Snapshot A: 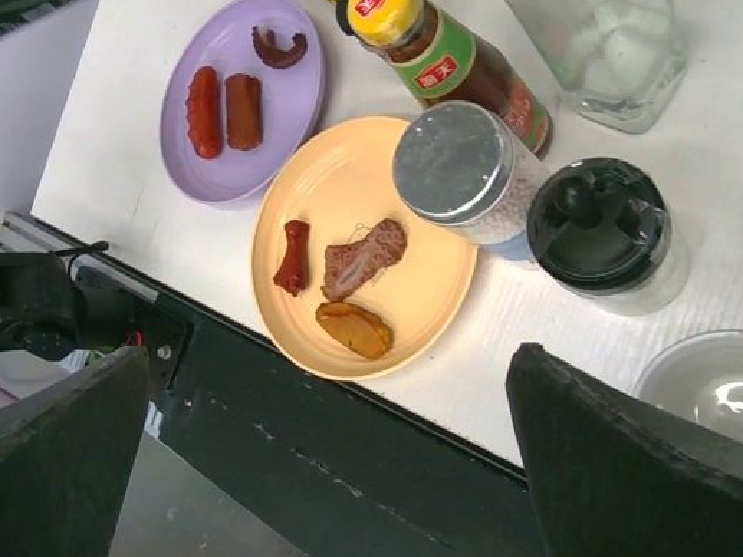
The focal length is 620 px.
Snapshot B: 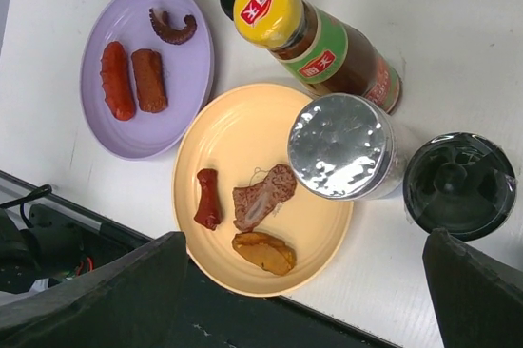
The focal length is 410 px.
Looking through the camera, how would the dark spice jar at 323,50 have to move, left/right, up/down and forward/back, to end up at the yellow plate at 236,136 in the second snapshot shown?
8 centimetres left, 2 centimetres down and 20 centimetres forward

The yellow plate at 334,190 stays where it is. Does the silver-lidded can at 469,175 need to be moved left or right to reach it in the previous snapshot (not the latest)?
left

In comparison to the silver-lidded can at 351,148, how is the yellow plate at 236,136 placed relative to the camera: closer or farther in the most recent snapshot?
farther

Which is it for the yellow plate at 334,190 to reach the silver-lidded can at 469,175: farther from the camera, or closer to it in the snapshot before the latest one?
closer

